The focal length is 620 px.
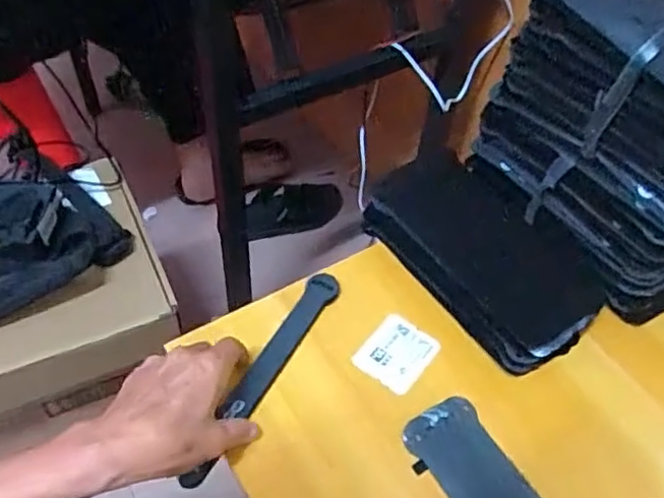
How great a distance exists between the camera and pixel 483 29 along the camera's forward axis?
0.86 metres

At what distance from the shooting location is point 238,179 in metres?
1.30

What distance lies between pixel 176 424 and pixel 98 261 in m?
0.39

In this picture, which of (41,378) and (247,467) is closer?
(247,467)

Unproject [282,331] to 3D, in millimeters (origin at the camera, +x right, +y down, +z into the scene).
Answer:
(-40, 66, 498)

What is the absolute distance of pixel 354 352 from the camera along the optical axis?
0.49m

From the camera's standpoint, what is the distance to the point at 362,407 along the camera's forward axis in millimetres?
467

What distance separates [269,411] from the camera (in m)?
0.46

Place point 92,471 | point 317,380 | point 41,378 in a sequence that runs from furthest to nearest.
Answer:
1. point 41,378
2. point 317,380
3. point 92,471

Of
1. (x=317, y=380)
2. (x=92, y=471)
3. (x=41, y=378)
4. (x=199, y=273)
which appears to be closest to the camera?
(x=92, y=471)

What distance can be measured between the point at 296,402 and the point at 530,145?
0.966 ft

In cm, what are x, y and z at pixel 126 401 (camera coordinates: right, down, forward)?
(-12.3, 9.2, 37.3)

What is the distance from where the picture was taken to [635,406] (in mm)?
470

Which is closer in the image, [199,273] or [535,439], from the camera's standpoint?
[535,439]

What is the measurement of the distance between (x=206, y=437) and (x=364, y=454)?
12.2cm

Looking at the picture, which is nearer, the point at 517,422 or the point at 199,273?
the point at 517,422

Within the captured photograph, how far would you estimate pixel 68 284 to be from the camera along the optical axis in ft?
2.28

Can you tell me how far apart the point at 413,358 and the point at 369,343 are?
0.04 meters

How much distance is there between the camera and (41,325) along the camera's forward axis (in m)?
0.67

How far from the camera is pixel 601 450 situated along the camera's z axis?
0.45m

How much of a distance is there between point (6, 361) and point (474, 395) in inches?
18.19

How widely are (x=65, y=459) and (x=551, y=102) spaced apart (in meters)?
0.43

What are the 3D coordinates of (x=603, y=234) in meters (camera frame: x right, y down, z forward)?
(0.220, -0.012, 0.505)
